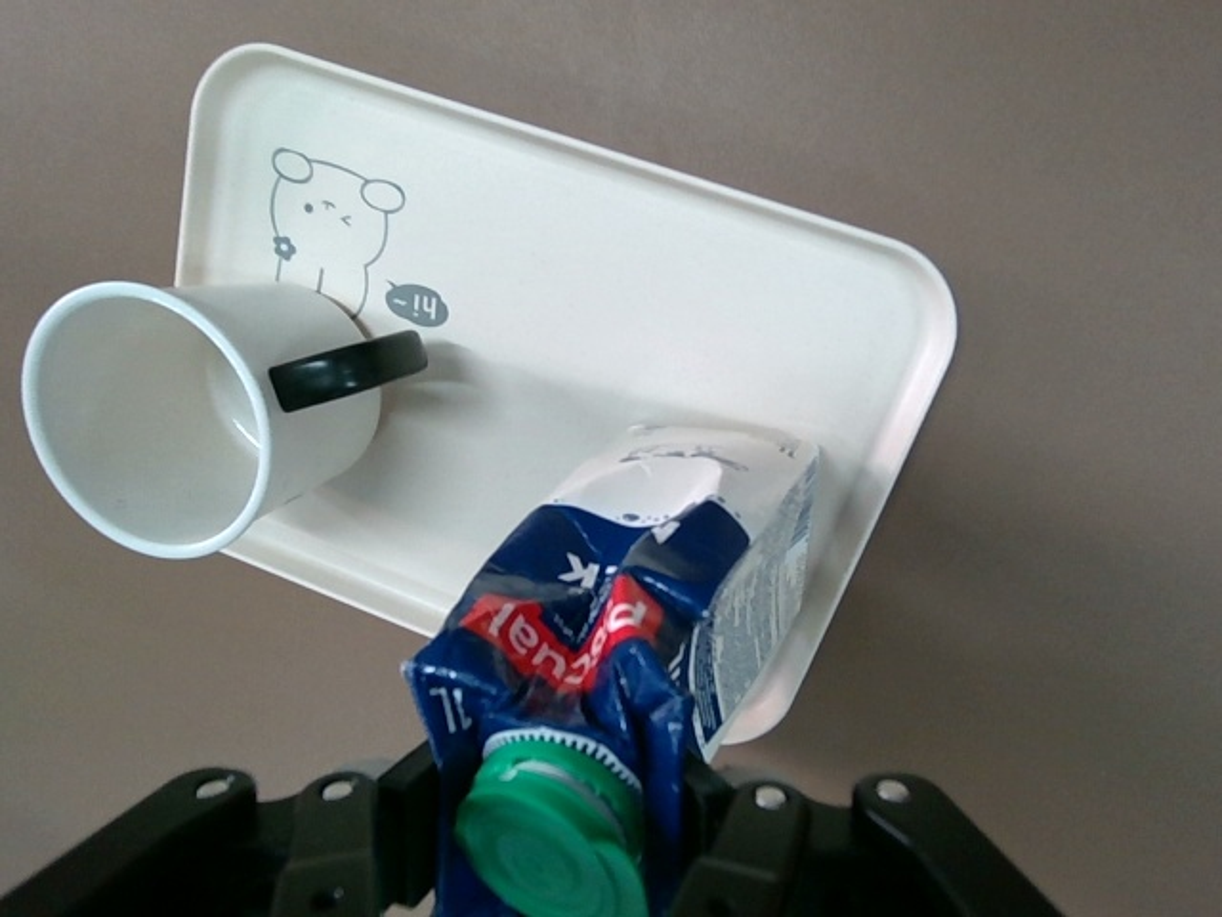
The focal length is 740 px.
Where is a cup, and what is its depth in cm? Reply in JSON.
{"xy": [182, 419], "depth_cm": 30.7}
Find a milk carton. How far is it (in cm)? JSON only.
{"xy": [638, 612], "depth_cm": 14.2}
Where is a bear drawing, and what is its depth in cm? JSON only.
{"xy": [329, 207], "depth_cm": 30.2}
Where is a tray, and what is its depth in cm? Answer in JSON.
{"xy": [631, 325], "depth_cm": 29.0}
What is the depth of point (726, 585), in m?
0.16
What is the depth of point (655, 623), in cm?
14.1
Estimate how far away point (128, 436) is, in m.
0.28
